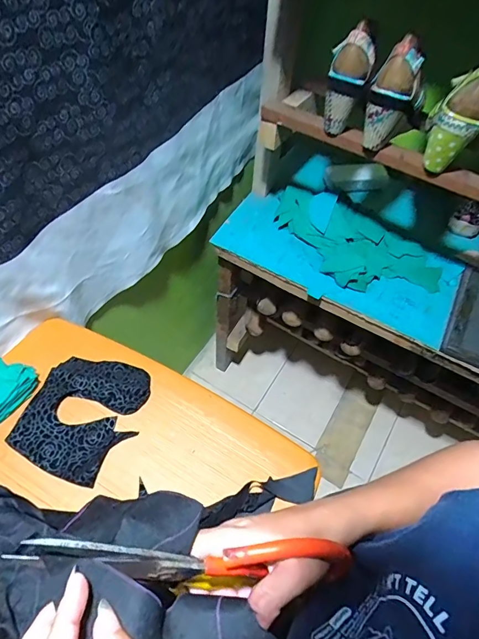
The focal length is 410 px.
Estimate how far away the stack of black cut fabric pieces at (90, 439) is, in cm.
54.5
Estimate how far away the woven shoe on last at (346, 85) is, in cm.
59.0
